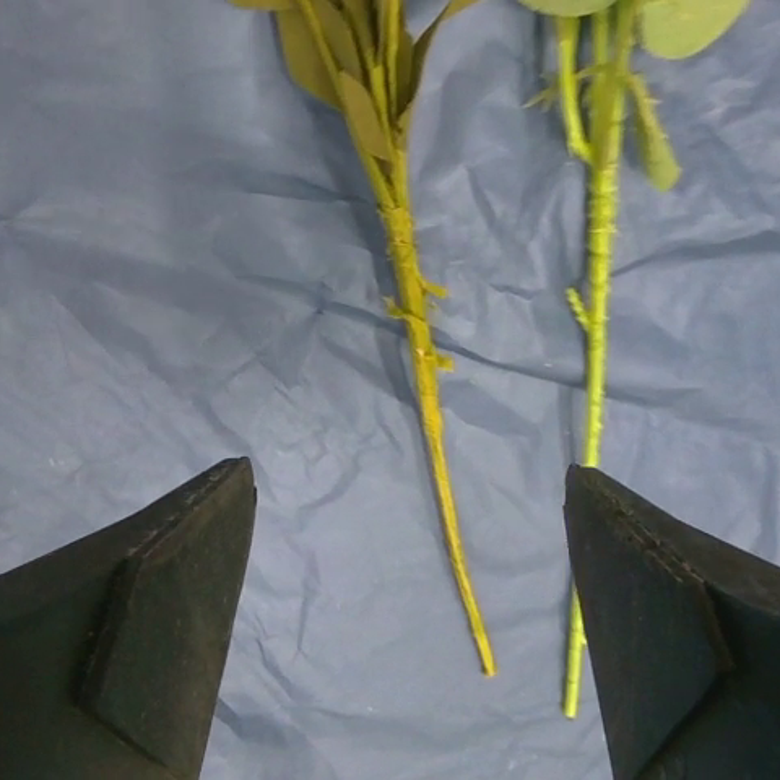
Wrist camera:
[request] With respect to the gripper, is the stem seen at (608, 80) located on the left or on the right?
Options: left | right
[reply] right
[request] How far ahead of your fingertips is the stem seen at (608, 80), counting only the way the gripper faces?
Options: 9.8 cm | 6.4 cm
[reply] 9.8 cm
